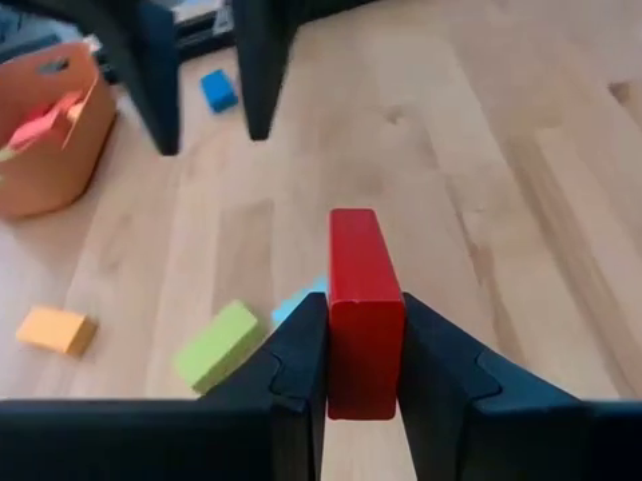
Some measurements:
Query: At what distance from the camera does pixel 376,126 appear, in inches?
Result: 15.2
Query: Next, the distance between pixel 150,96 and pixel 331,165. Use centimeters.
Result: 20.8
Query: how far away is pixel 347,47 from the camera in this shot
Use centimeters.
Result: 47.6
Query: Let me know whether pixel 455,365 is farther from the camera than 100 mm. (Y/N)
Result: N.
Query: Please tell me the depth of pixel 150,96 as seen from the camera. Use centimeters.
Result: 18.2
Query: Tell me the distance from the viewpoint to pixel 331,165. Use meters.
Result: 0.374
